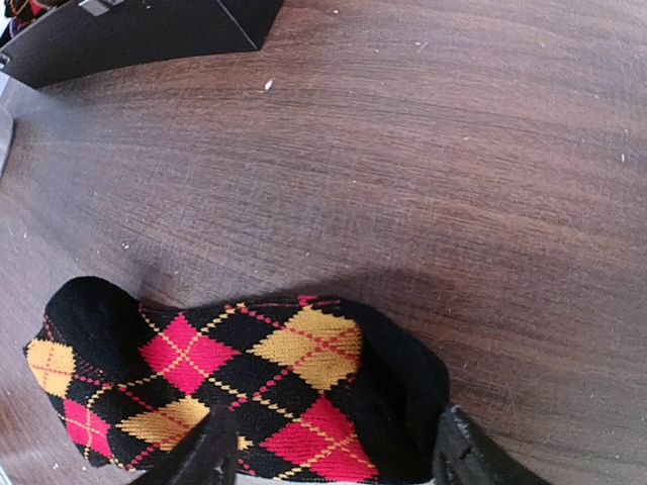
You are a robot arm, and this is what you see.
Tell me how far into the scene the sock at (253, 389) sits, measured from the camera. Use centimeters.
Approximately 12.0 centimeters.
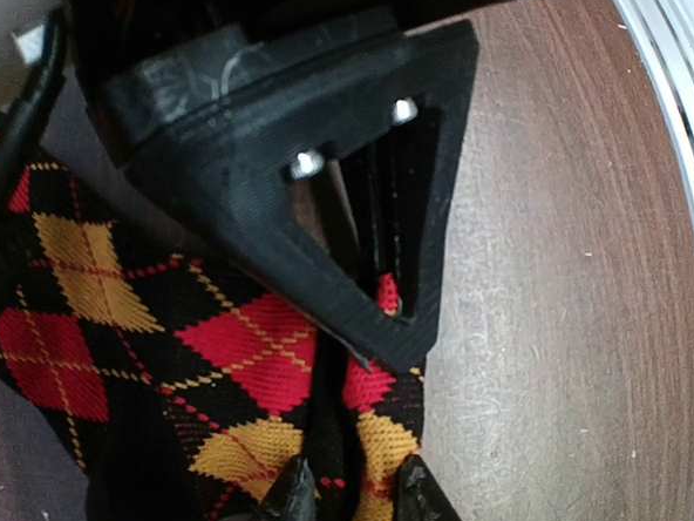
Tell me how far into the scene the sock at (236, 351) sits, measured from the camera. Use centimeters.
Approximately 10.5 centimeters.
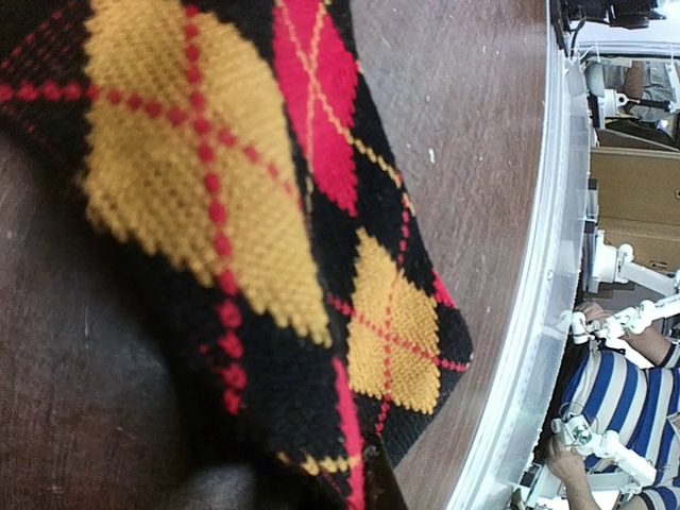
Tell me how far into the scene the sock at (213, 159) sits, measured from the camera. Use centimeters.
Approximately 4.6 centimeters.
